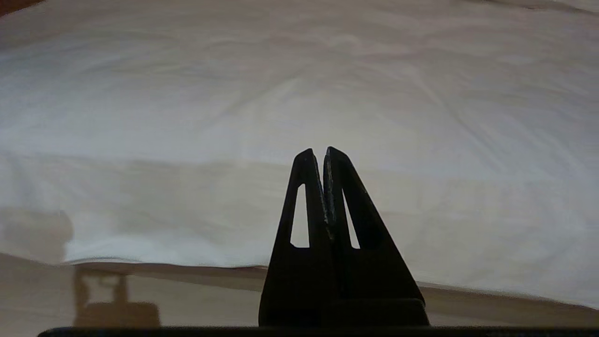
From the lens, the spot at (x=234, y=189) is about 41.2 centimetres away.
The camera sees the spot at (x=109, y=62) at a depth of 52.1 centimetres.
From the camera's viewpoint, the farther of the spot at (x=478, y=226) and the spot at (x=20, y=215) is the spot at (x=20, y=215).
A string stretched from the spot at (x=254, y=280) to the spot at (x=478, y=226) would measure 55.8 centimetres.
